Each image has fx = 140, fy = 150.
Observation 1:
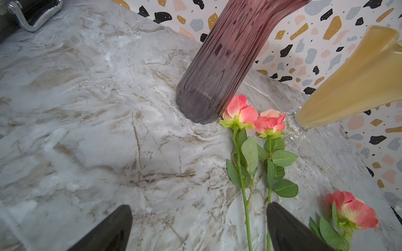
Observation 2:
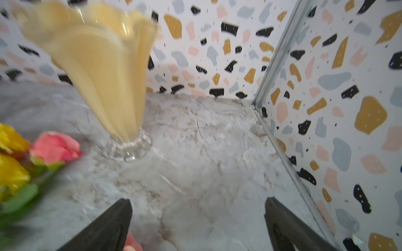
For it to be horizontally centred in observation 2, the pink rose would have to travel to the right.
